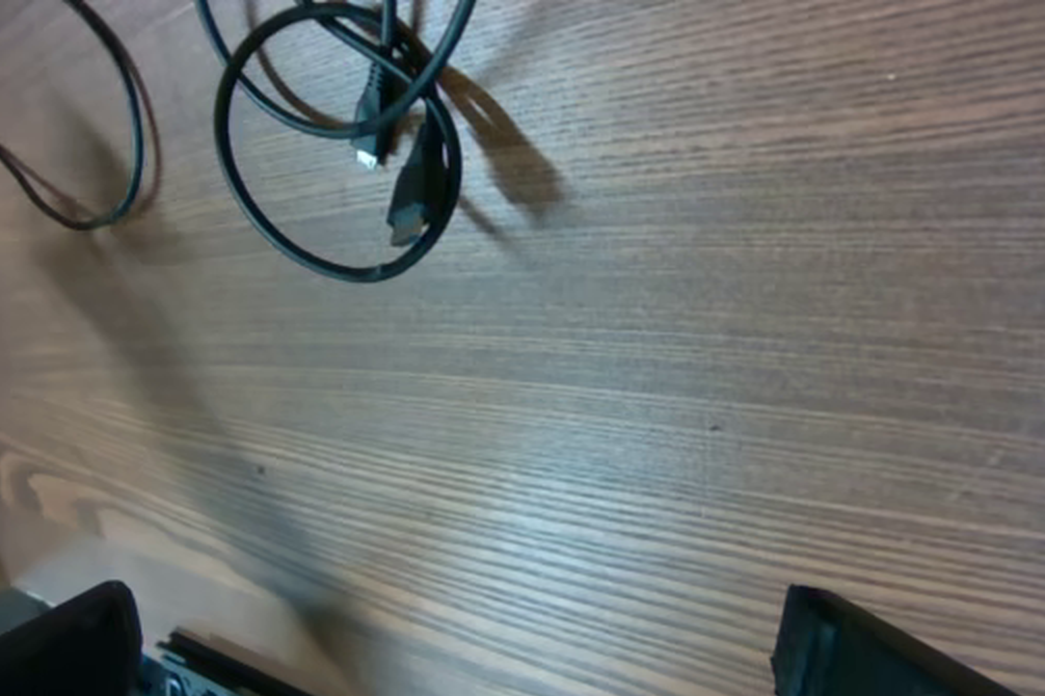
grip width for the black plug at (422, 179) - 0.019 m
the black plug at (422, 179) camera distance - 0.239 m
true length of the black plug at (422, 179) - 0.044 m
